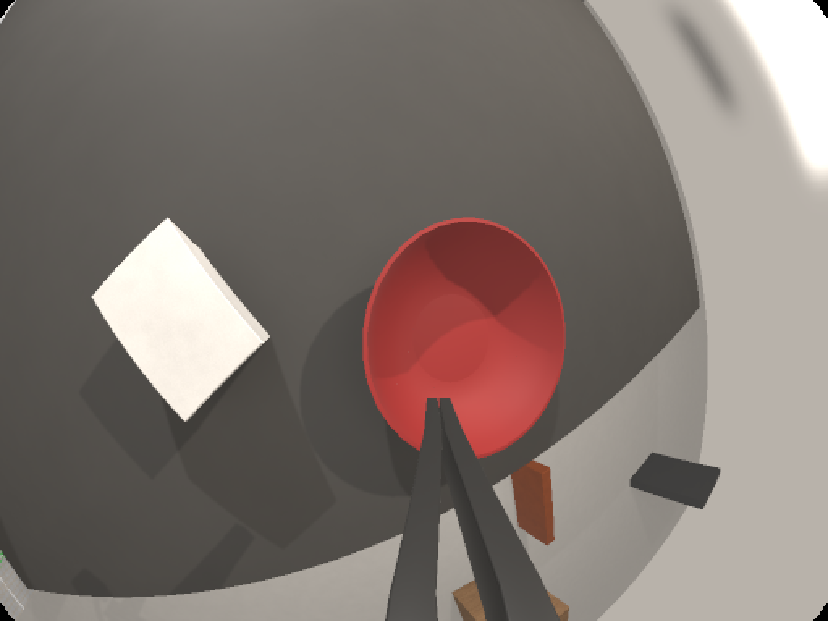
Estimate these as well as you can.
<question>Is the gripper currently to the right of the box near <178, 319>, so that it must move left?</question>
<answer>Yes</answer>
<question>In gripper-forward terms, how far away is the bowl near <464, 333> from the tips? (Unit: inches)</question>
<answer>Approx. 6.1 in.</answer>
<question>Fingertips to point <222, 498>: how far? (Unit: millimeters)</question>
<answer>Distance is 209 mm.</answer>
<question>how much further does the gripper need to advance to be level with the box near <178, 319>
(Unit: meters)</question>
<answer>Close to 0.020 m.</answer>
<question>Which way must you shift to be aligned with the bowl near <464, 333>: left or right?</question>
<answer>Pretty sure it's right.</answer>
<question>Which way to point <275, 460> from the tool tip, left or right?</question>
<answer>I'm going with left.</answer>
